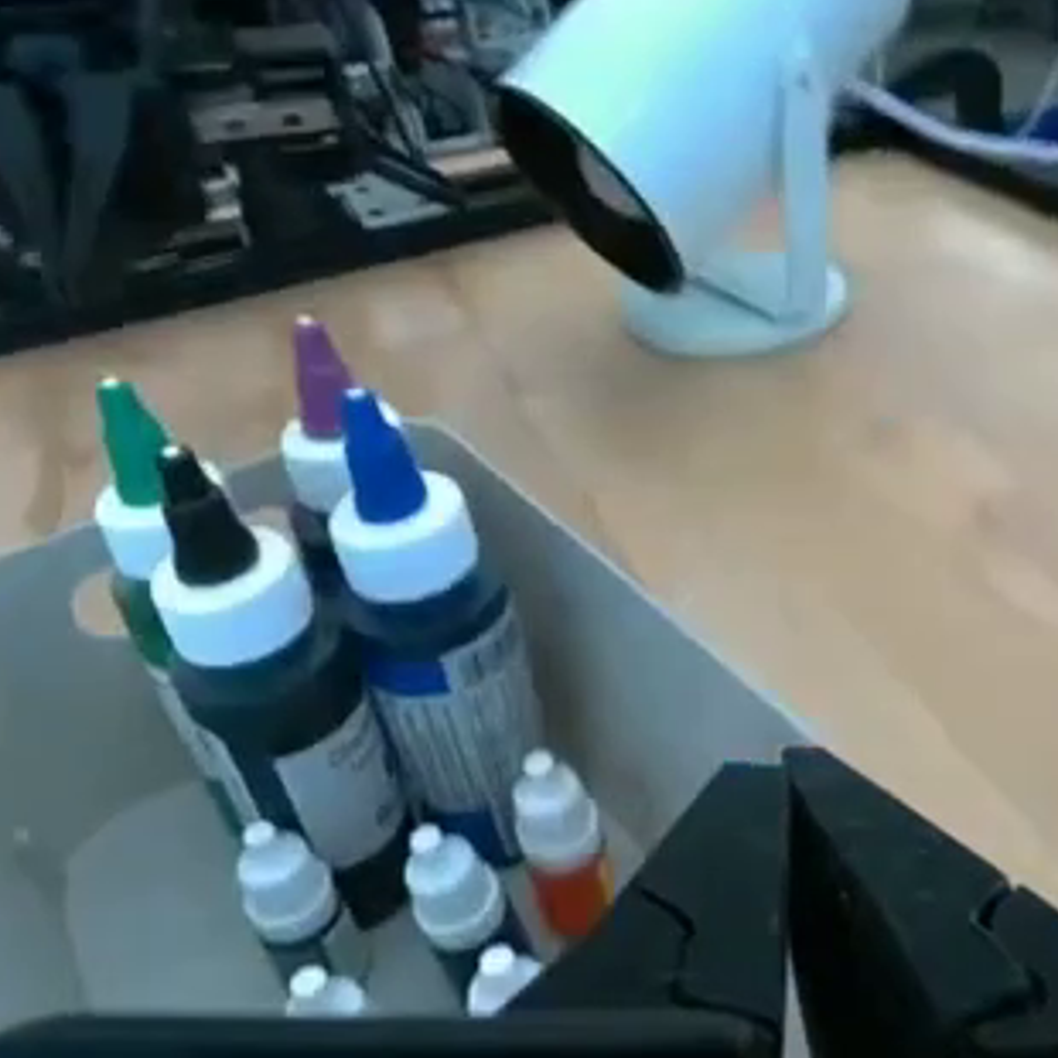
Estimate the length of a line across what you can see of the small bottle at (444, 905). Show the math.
True size ≈ 1.7 cm
Endpoints: (416, 922), (496, 877)
Apparent size = √((496 - 416)² + (922 - 877)²) = 92 px
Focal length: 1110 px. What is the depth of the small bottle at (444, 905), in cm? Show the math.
Depth = focal length × true size / apparent size = 1110 × 1.7 / 92 = 20.5 cm
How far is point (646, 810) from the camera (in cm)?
25.1
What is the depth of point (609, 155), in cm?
39.5
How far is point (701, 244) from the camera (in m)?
0.429
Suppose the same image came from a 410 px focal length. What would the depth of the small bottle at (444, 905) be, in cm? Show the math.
Depth = focal length × true size / apparent size = 410 × 1.7 / 92 = 7.6 cm
